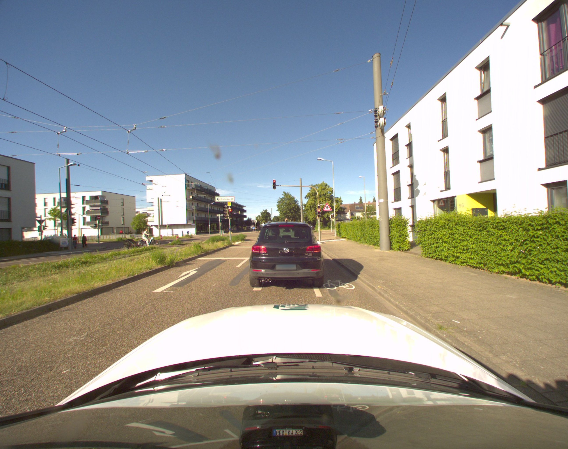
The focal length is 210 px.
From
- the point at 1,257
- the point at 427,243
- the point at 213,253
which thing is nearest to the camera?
the point at 427,243

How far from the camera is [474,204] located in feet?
34.0

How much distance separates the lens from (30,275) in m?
8.06

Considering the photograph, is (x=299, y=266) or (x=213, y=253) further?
(x=213, y=253)

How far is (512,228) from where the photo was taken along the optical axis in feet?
16.3

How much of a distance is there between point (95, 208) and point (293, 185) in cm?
6659

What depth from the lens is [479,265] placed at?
20.5 feet

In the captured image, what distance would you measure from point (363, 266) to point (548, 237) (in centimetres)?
412

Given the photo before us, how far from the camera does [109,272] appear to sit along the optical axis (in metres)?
6.89

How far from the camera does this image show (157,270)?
735 cm

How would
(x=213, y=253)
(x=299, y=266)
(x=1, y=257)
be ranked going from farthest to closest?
(x=1, y=257) > (x=213, y=253) > (x=299, y=266)

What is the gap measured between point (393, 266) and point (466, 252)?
85.2 inches

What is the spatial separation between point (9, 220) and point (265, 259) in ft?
98.3

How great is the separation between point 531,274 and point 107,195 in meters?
81.0

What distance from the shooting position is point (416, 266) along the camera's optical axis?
21.7ft

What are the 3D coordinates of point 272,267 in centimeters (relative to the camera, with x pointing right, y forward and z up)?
(-36, 482, -99)

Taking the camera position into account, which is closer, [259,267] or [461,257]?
[259,267]

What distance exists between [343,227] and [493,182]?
11677 millimetres

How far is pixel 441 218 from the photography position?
730 centimetres

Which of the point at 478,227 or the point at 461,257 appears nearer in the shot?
the point at 478,227

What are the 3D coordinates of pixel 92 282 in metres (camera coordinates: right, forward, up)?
(-5.33, 5.78, -1.59)

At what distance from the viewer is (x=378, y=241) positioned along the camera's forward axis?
1274cm

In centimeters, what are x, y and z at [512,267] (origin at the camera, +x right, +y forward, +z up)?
(532, 503, -104)
